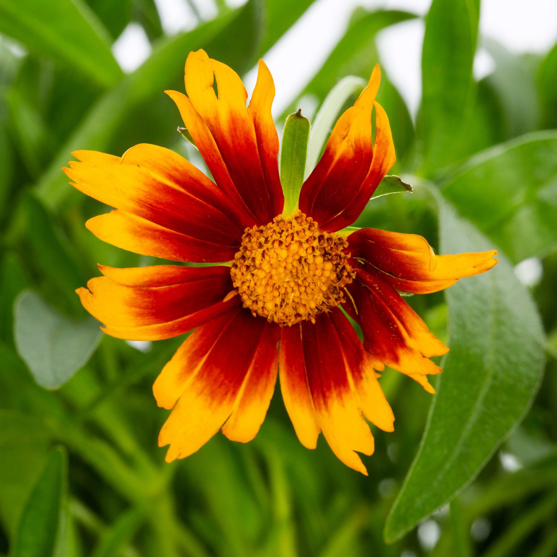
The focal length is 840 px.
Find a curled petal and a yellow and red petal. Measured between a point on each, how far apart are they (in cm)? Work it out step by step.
Curled petal: pixel (237, 132), depth ≈ 9.0 cm
Yellow and red petal: pixel (160, 192), depth ≈ 9.2 cm
Gap across the image ≈ 1.1 cm
Depth gap = 9.2 − 9.0 = 0.2 cm
Total distance = √(gap across the image² + depth gap²) = √(1.1² + 0.2²) = 1.1 cm
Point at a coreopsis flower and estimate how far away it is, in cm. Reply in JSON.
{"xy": [264, 270], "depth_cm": 10.2}
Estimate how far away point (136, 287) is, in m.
0.093
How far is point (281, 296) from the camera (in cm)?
10.1
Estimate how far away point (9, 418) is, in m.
0.128
